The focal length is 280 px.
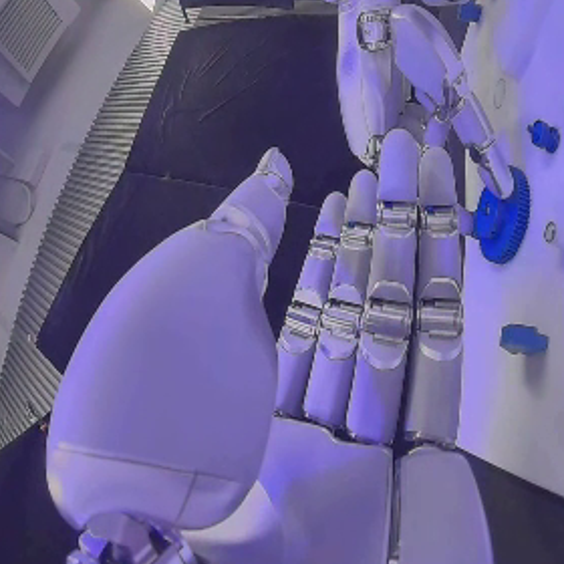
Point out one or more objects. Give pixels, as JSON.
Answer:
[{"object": "gear", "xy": [500, 216]}]

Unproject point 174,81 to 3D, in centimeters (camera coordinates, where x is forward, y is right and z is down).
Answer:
(105.2, -48.0, -73.5)

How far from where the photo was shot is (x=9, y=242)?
1.183 m

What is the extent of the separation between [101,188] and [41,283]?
0.545m

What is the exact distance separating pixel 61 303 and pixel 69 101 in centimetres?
122.6

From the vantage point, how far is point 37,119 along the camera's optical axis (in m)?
1.293

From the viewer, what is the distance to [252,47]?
98.2cm

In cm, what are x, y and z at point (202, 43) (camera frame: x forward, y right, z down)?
(105.9, -35.6, -90.2)

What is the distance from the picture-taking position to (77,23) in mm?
1364

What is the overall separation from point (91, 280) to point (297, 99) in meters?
0.976

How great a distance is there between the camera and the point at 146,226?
93.8cm

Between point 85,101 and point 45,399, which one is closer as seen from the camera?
point 45,399

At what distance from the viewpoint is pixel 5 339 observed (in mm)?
1066

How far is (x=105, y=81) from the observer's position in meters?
1.302

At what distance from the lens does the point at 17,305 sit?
1095 millimetres

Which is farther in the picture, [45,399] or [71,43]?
[71,43]

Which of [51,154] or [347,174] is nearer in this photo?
[347,174]

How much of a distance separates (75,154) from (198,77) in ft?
2.873
